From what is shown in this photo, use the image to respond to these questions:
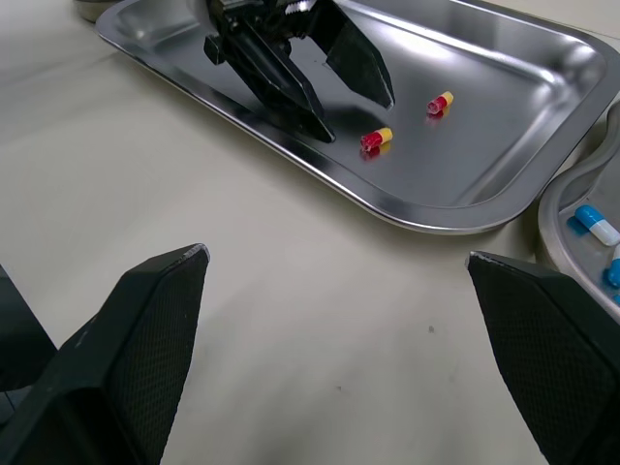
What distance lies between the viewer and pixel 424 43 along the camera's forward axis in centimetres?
28.1

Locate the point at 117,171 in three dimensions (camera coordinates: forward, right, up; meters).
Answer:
(0.199, -0.103, 0.033)

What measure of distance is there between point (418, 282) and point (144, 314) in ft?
0.385

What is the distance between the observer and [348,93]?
242mm

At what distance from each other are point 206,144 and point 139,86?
8.1 centimetres

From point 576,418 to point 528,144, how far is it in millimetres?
180

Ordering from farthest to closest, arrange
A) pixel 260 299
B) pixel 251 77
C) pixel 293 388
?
1. pixel 251 77
2. pixel 260 299
3. pixel 293 388

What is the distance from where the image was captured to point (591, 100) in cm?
19.8

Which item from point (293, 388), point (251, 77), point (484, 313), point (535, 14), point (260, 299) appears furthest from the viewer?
point (535, 14)

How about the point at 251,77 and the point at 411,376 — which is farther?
the point at 251,77

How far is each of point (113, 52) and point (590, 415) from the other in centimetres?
32.9

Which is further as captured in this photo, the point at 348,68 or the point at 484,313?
the point at 348,68

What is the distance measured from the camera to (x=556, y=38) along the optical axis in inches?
9.40

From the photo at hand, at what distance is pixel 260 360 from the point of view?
0.138m

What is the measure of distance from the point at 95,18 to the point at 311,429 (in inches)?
13.70

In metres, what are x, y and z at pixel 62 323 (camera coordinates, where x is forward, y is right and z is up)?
(0.148, -0.099, -0.035)

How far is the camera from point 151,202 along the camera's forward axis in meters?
0.186

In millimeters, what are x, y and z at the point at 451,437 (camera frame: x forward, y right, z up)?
(118, 44, -64)

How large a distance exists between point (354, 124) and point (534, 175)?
10.1 cm

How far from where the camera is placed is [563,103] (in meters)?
0.225

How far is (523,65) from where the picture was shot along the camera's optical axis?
0.253m

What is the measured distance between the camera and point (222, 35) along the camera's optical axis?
19.9 centimetres
